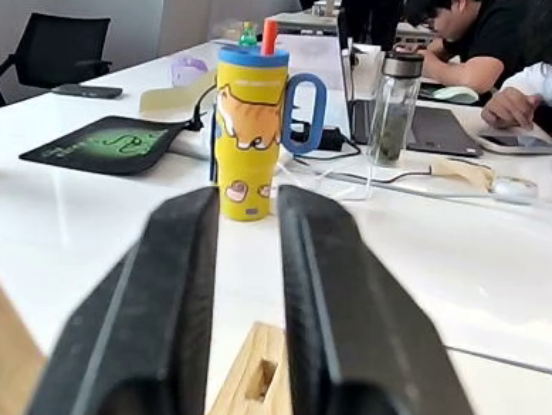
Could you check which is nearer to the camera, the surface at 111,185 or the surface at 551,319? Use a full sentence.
Looking at the surface at 111,185 and the surface at 551,319, what sits nearer the lens is the surface at 551,319.
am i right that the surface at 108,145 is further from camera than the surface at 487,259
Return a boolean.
true
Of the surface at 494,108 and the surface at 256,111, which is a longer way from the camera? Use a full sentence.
Measured from the camera, the farther of the surface at 494,108 and the surface at 256,111 is the surface at 494,108.
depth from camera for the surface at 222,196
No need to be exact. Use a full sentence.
The camera depth at the surface at 222,196 is 543 mm.
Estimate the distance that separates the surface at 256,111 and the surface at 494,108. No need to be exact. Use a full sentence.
The distance from the surface at 256,111 to the surface at 494,108 is 728 mm.
